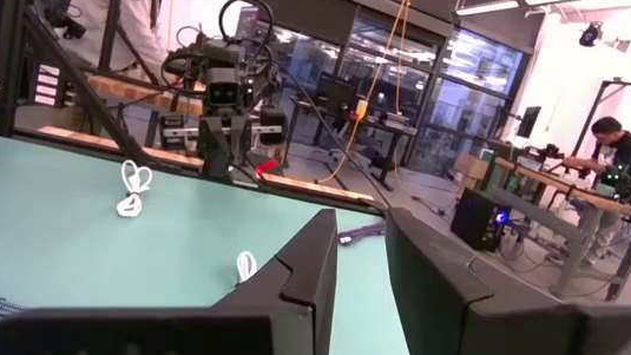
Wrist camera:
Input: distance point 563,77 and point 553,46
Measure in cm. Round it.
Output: I'd say 48 cm.
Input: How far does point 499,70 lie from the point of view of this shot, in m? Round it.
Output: I'd say 5.23 m.
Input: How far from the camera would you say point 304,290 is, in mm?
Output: Somewhere near 62 mm.
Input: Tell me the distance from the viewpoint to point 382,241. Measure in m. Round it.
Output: I'd estimate 0.72 m.
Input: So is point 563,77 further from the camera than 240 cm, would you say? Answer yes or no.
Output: Yes.
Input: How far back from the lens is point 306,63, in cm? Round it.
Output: Around 486 cm.
